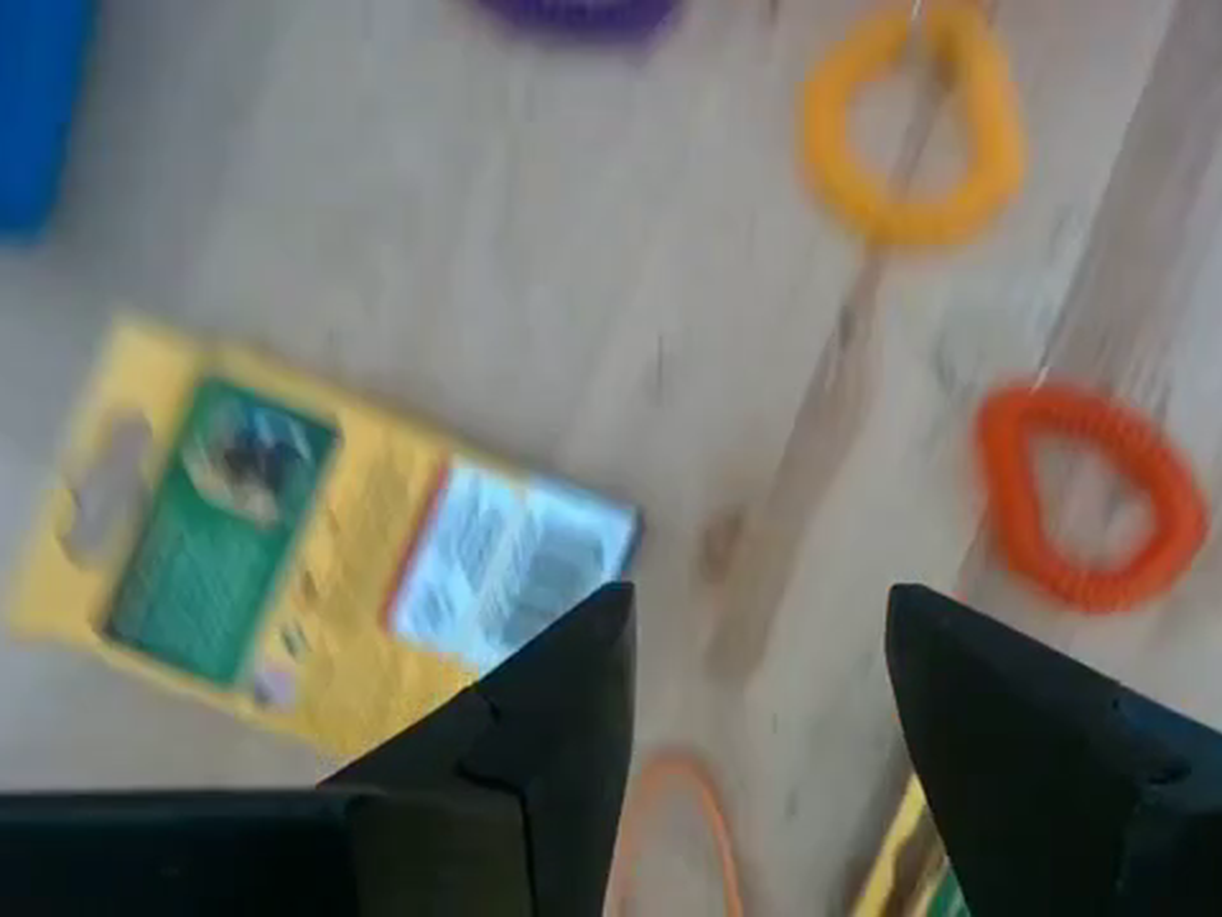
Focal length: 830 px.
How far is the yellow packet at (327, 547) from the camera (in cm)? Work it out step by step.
Actual size ~ 7.3 cm
Edges: (256, 725), (384, 409)
Size in pixels = sqrt((384 - 256)**2 + (725 - 409)**2) = 341 px
Depth = focal length * actual size / size in pixels = 830 * 7.3 / 341 = 17.8 cm
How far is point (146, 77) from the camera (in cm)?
18.2
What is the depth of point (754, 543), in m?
0.187
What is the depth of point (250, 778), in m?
0.185
